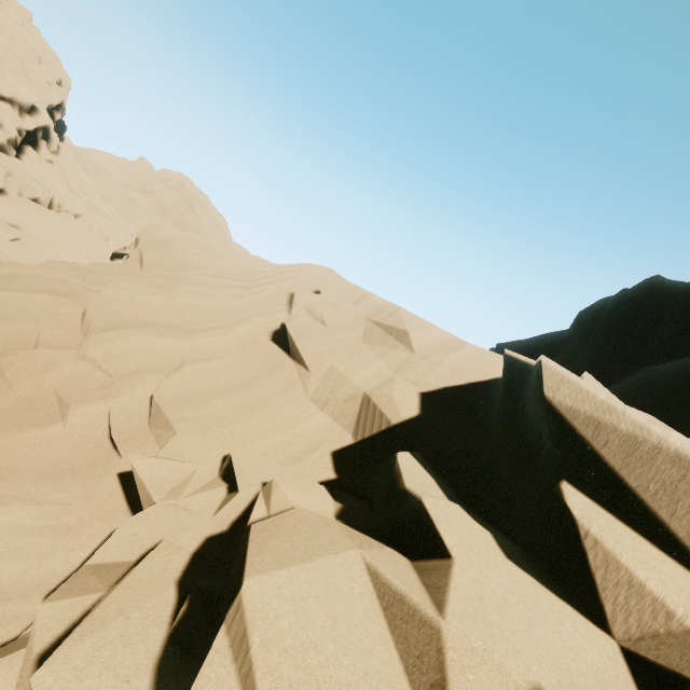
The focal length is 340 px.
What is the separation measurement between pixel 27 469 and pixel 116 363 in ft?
5.12

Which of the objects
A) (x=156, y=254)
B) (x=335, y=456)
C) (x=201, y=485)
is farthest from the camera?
(x=156, y=254)

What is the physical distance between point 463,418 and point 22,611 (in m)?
3.64

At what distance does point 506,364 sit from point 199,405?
3.39 m

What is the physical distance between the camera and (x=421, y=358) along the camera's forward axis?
384 cm

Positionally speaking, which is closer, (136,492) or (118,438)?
(136,492)

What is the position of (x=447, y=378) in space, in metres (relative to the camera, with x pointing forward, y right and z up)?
(3.41, 1.02, -0.34)

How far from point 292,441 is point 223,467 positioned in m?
0.72

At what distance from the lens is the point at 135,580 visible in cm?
185

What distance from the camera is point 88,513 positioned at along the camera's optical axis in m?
3.39

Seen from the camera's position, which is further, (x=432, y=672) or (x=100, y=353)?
(x=100, y=353)

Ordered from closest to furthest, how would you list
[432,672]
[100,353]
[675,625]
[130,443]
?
[432,672] → [675,625] → [130,443] → [100,353]

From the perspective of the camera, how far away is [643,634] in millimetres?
1303

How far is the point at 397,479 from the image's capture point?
2.31 metres

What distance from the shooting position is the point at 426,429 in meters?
2.96

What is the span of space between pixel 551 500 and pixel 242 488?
2.09 meters

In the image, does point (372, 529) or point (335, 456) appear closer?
point (372, 529)

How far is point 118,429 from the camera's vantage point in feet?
13.3

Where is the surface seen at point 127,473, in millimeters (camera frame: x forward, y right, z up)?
(3691, -2324, -1379)

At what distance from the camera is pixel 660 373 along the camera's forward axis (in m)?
11.0

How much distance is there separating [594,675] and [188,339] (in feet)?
18.4

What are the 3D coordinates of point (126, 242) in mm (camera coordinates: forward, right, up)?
(37031, -23434, 11052)

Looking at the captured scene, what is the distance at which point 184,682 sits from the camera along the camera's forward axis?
4.52 ft
